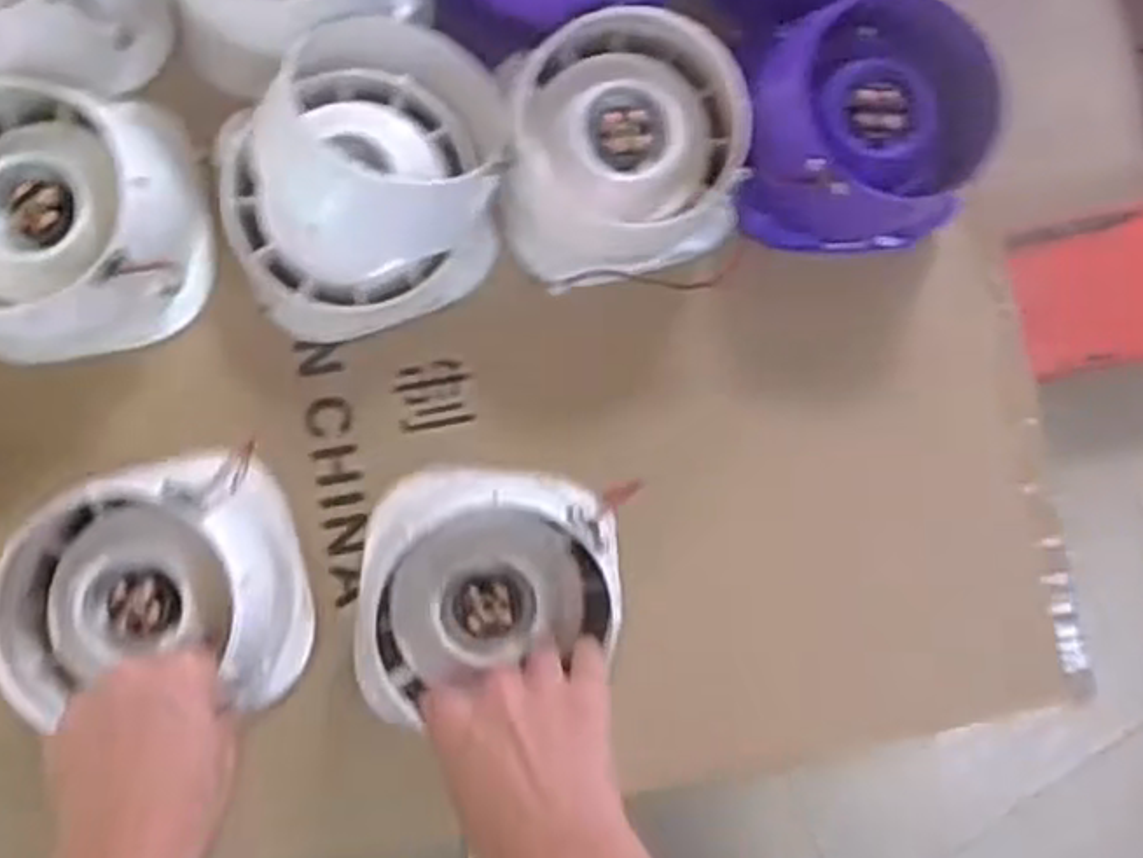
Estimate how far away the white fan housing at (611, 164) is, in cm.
64.9
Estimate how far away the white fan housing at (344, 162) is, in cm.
63.4
